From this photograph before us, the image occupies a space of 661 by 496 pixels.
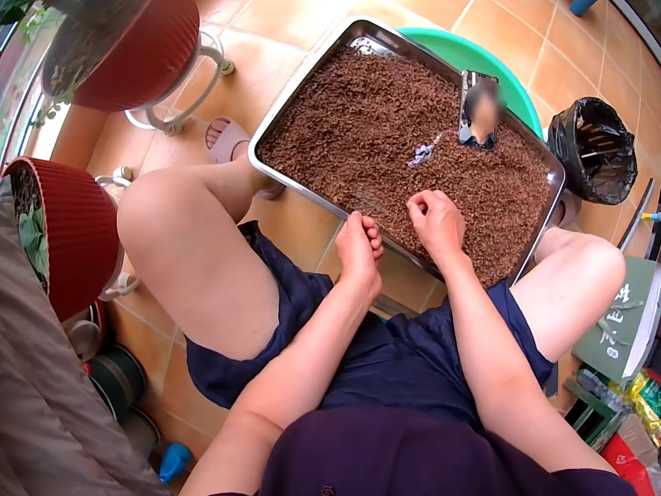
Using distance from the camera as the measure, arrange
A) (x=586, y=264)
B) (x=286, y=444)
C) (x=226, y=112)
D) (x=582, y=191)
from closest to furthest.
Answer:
(x=286, y=444) < (x=586, y=264) < (x=582, y=191) < (x=226, y=112)

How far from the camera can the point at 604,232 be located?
2.411ft

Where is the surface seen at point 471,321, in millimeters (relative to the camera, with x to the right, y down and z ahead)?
(197, 103, 374)

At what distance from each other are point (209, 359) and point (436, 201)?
40.5cm

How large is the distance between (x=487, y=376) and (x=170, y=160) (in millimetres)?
870

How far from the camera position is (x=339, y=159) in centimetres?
53.4

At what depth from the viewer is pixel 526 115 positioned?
53.5 centimetres

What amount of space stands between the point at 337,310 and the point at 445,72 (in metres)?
0.523

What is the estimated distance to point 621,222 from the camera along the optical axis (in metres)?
0.734

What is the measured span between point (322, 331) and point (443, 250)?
21.8 centimetres

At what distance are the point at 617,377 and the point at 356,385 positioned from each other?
895 mm

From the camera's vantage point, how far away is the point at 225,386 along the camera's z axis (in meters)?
0.320

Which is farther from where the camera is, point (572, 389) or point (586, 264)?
point (572, 389)

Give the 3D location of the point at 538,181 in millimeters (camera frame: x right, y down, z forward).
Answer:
(452, -156, 528)

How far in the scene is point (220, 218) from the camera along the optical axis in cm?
35.2

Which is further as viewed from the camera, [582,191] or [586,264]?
[582,191]

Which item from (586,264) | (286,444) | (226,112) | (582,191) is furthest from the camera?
(226,112)

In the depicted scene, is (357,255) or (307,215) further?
(307,215)

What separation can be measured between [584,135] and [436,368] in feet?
2.553

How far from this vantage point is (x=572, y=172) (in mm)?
487

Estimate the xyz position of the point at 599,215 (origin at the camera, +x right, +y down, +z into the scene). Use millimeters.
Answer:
(954, -141, 739)

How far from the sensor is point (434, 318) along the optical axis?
0.428 metres

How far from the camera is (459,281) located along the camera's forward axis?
1.318 ft
